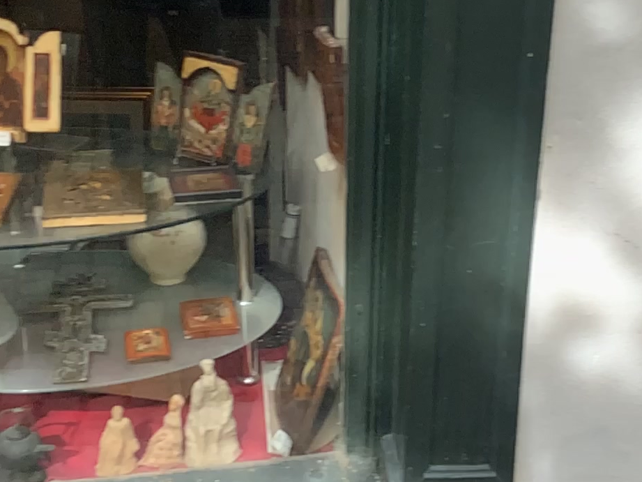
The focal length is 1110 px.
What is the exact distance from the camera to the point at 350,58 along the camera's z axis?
1.54m

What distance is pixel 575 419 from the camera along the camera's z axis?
1535mm

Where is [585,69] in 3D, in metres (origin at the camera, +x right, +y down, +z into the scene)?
(0.32, -0.21, 1.33)

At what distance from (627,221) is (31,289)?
0.98 m

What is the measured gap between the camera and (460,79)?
132 centimetres

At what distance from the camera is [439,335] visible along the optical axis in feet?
4.85

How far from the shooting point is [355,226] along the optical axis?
1639 mm

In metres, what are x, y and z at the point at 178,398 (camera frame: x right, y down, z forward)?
(-0.24, 0.27, 1.89)

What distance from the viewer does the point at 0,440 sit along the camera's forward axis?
178 centimetres

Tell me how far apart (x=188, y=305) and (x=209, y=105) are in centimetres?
35

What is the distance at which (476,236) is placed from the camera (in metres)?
1.40

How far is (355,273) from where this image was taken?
1660mm

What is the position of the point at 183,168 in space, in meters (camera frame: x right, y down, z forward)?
(-0.22, -0.12, 1.77)

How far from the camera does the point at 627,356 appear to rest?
4.97ft
